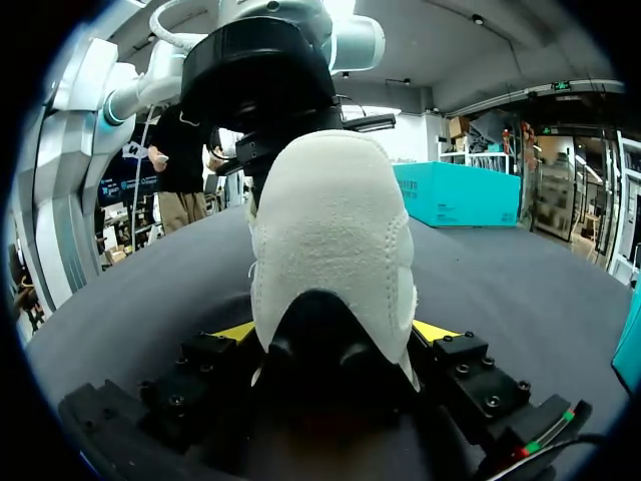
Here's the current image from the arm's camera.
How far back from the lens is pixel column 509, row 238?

33.2 cm

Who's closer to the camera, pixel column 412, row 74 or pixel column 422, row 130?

pixel column 412, row 74

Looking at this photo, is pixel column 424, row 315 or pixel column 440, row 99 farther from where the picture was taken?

pixel column 440, row 99

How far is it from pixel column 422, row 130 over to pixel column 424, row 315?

537.4 cm

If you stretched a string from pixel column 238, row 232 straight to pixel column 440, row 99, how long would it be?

539.9 cm

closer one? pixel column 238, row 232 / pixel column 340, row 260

pixel column 340, row 260

